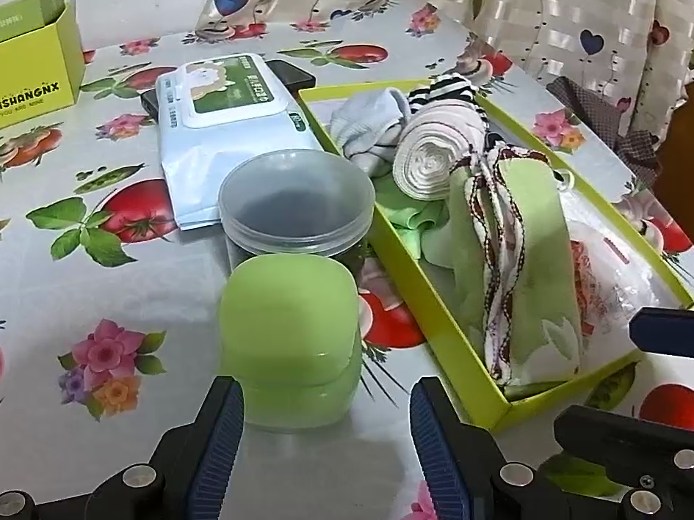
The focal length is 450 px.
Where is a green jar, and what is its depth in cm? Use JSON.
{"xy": [290, 343], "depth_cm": 14.3}
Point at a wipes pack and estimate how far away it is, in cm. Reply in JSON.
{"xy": [225, 111], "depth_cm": 24.5}
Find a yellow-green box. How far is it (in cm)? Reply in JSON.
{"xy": [21, 78], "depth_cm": 35.8}
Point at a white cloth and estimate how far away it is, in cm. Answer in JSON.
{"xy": [445, 131], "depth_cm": 21.5}
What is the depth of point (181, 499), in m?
0.07
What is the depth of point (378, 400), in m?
0.20
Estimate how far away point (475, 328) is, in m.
0.19
